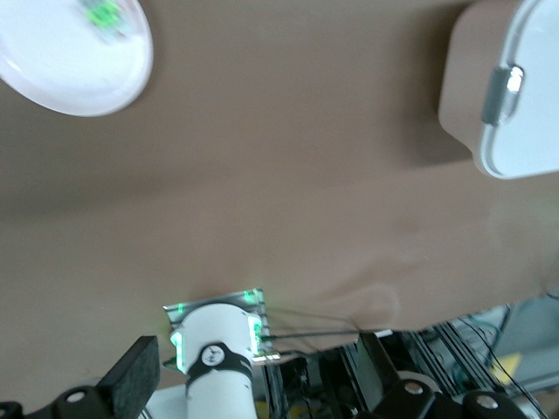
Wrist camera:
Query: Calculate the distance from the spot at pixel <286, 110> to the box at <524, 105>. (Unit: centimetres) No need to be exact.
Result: About 30 centimetres apart.
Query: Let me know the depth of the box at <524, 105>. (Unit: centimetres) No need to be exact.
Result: Around 40 centimetres.
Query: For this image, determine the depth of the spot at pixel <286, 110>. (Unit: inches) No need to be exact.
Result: Around 20 inches.
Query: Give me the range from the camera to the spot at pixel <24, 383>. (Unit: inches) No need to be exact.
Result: 27 inches from the camera.
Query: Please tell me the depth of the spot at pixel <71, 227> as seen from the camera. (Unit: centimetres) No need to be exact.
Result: Estimated at 54 centimetres.
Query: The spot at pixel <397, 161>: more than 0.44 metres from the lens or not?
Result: Yep.
